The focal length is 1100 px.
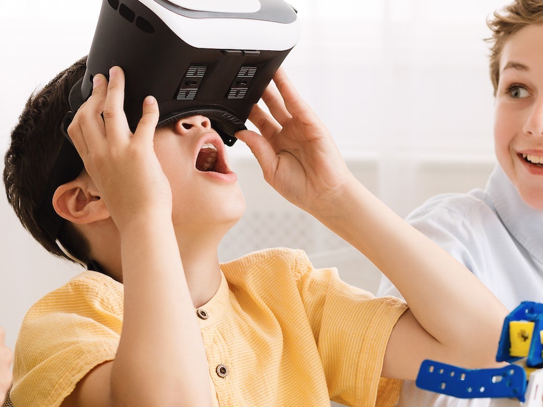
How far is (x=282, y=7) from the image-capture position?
1004 mm

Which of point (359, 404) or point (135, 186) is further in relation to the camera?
point (359, 404)

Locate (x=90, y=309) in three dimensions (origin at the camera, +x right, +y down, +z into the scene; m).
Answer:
(-0.17, 0.10, 1.06)

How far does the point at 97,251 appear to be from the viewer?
1.16 m

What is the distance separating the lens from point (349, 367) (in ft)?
3.71

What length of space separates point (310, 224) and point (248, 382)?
5.70 feet

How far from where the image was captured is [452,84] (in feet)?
8.95

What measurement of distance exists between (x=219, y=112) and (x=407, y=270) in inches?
9.8

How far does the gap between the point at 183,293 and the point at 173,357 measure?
6 centimetres

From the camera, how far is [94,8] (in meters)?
2.96

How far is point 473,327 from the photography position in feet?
3.63

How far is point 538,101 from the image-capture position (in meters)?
1.40

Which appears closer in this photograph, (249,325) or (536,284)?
(249,325)

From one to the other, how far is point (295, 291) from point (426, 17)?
5.48 feet

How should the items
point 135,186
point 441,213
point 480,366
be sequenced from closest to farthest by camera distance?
point 135,186 → point 480,366 → point 441,213

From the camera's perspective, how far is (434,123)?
2745 millimetres

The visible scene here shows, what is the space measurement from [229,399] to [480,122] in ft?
5.85

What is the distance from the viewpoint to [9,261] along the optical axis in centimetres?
307

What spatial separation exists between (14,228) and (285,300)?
6.57 feet

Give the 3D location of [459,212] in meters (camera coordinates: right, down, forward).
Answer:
(0.24, 0.01, 1.40)

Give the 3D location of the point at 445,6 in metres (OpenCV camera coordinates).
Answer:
(0.43, -0.49, 2.73)

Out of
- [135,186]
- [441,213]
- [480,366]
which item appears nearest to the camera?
[135,186]

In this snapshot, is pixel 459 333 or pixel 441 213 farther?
pixel 441 213
